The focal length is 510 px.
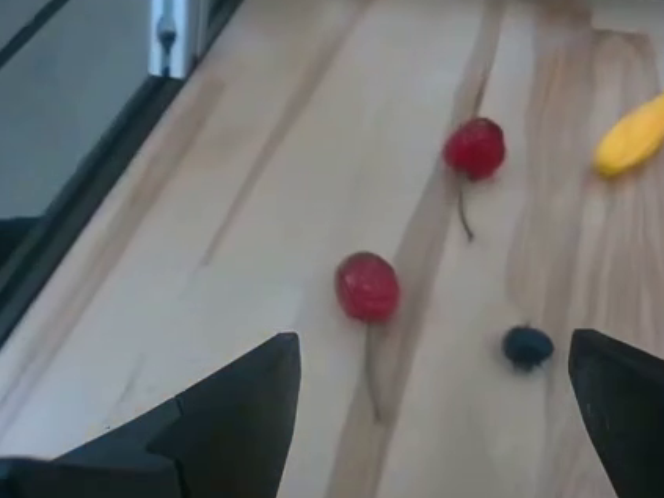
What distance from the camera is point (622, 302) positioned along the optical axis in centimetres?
16.4

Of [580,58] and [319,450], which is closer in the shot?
[319,450]

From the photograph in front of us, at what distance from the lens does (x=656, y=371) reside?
77mm

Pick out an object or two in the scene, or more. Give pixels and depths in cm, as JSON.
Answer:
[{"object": "dark berry", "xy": [526, 347], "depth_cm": 15.3}, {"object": "black frame rail", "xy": [145, 102], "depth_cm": 25.6}]

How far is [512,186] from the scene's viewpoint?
7.75 inches

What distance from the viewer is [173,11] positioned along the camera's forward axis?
258 millimetres

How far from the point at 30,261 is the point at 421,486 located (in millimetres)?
172

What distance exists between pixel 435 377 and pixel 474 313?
27mm

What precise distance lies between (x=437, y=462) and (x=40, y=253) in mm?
172

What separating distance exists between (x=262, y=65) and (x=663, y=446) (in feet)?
0.79

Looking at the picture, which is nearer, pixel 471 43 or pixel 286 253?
pixel 286 253

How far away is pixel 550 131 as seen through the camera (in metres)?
0.21

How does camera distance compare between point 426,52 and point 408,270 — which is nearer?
point 408,270

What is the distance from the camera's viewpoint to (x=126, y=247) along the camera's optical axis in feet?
0.69

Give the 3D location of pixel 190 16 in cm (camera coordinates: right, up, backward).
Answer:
(-6.8, 11.4, -26.1)

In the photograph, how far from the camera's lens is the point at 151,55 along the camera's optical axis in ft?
0.87

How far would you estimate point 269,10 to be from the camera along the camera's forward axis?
0.29 meters

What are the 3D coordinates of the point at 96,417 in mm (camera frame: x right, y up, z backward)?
(-76, -55, -174)
